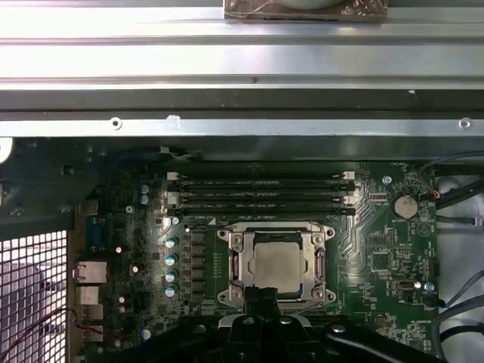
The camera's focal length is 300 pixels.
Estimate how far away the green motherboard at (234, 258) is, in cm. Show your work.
Real size ~ 28.3 cm
Endpoints: (103, 262), (436, 253)
Apparent size = sqrt((436 - 103)**2 + (262 - 253)**2) = 333 px
Distance from the camera = focal length * real size / apparent size = 300 * 28.3 / 333 = 25.5 cm
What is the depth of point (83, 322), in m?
0.245
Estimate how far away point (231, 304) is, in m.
0.259
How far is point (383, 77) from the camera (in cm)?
29.4
